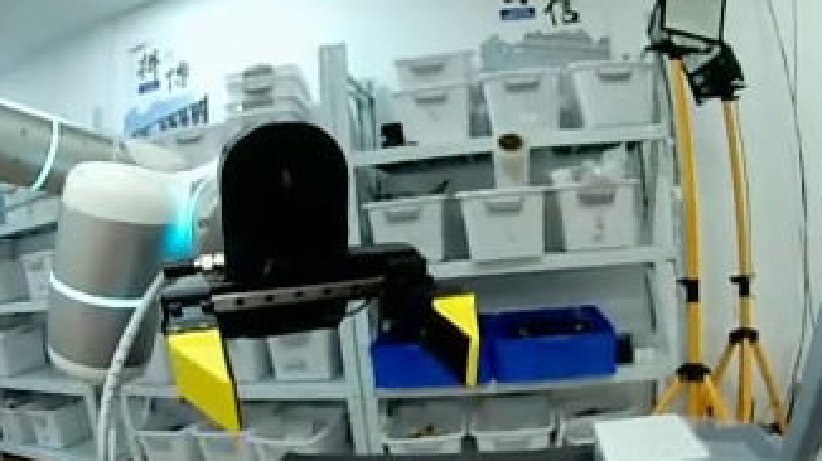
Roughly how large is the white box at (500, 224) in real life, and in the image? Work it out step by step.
Actual size: about 24.7 cm
Edge pixels: (466, 226), (542, 222)
Apparent size = sqrt((542 - 466)^2 + (226 - 222)^2) = 76 px
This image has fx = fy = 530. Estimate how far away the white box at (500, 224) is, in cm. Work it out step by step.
Distance = focal length * actual size / apparent size = 530 * 24.7 / 76 = 172.2 cm
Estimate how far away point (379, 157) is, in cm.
181.2
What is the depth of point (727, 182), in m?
2.08
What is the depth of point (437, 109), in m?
1.87
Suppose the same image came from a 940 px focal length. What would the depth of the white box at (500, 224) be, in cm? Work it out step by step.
Distance = focal length * actual size / apparent size = 940 * 24.7 / 76 = 305.5 cm
